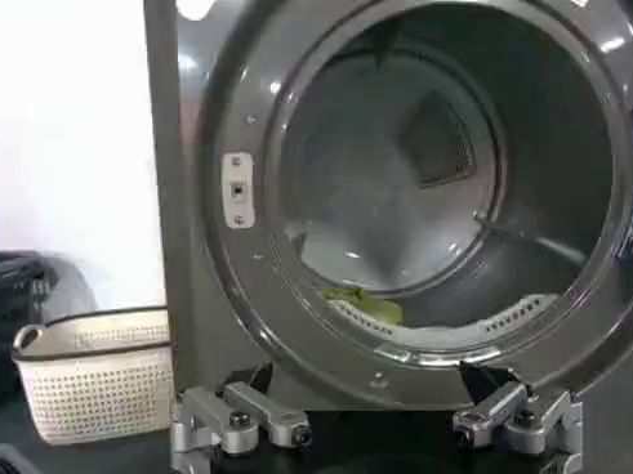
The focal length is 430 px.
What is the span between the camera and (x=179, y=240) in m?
0.213

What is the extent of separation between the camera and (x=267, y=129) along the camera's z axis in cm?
20.9

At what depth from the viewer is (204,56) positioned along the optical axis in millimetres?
200

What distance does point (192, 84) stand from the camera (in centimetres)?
20.1

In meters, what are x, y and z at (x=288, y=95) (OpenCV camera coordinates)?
(-0.013, -0.069, 0.208)

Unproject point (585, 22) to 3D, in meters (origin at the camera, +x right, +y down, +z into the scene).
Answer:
(0.141, -0.112, 0.213)

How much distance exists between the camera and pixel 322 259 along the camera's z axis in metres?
0.293

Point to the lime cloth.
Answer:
(368,307)

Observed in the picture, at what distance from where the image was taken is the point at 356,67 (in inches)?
10.06

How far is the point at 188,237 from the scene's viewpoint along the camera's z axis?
213 mm

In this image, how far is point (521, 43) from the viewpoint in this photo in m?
0.218
